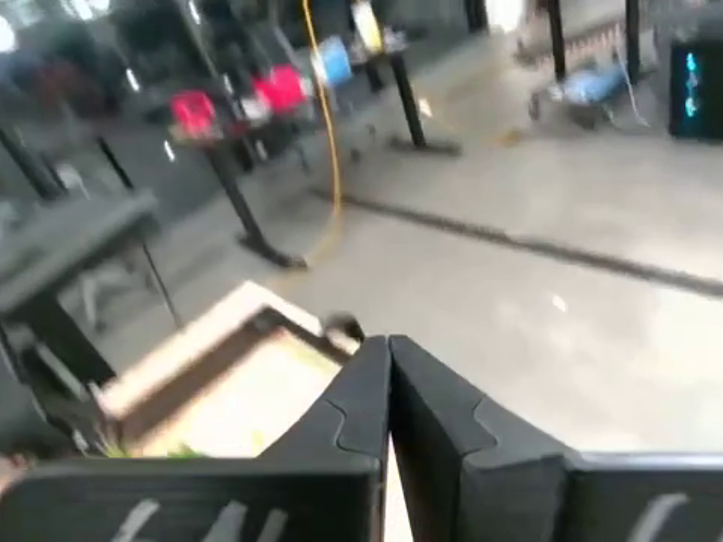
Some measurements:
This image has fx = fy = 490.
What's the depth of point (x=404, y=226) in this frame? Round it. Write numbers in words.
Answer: two hundred seventy-four centimetres
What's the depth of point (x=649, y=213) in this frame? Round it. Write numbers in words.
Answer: two hundred nineteen centimetres
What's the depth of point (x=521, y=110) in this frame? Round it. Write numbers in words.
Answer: three hundred fifty-four centimetres
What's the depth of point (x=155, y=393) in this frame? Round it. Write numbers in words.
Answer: seventy-seven centimetres
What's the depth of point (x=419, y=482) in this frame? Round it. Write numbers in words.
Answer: eight centimetres
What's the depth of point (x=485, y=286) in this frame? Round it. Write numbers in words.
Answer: two hundred thirteen centimetres
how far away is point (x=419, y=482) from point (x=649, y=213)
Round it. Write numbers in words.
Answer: two hundred forty-eight centimetres
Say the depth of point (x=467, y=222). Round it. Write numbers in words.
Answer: two hundred fifty-nine centimetres
